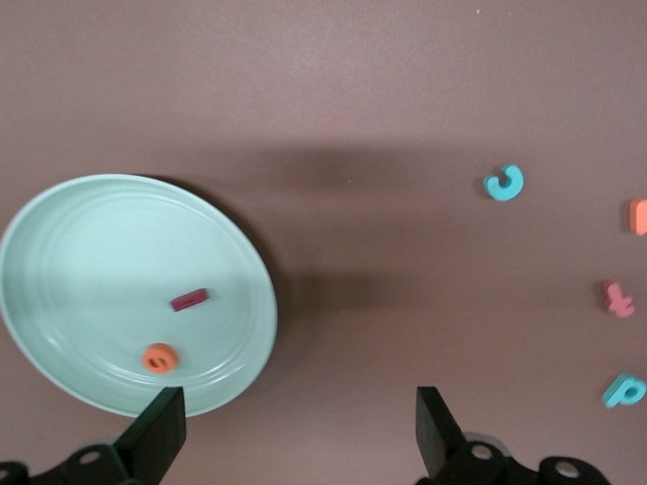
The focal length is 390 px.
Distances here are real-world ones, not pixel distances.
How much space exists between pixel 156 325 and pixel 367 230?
0.594 feet

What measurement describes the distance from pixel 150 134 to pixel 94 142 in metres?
0.04

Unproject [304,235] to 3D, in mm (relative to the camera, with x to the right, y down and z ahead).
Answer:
(-16, -8, 289)

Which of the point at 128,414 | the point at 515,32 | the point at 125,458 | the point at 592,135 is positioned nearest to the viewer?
the point at 125,458

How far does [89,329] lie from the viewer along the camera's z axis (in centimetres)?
30.6

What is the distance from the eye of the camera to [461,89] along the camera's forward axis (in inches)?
10.08

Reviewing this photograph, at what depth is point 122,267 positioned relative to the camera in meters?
0.29

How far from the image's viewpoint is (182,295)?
29.9 centimetres

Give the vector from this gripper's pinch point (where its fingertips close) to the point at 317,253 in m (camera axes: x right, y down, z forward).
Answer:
(0.004, -0.058, 0.129)

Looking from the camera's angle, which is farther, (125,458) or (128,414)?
(128,414)

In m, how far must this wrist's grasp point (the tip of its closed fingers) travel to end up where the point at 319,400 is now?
0.19

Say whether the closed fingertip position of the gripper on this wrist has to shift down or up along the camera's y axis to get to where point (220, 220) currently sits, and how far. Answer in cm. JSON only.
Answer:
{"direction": "up", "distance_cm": 8.0}

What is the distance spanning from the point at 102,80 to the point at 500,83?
0.853 ft

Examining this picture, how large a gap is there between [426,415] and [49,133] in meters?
0.29

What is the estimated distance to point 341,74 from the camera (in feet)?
0.83

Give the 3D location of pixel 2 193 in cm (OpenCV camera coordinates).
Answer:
(-23.2, -3.8, 27.8)

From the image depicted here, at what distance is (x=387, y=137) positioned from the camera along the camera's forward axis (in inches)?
10.48

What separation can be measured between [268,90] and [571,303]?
281mm

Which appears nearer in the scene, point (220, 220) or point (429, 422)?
point (429, 422)

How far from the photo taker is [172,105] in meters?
0.26

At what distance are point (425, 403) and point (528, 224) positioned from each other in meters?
0.20

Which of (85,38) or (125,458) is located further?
(85,38)

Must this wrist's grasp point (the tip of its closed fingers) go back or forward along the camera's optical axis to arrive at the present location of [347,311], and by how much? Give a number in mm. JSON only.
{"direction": "forward", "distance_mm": 146}

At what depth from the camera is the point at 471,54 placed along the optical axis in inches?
9.80

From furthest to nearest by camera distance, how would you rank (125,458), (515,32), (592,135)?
(592,135)
(515,32)
(125,458)

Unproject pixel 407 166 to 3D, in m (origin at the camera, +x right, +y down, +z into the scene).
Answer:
(0.057, -0.056, 0.273)

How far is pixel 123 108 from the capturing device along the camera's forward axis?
0.26 m
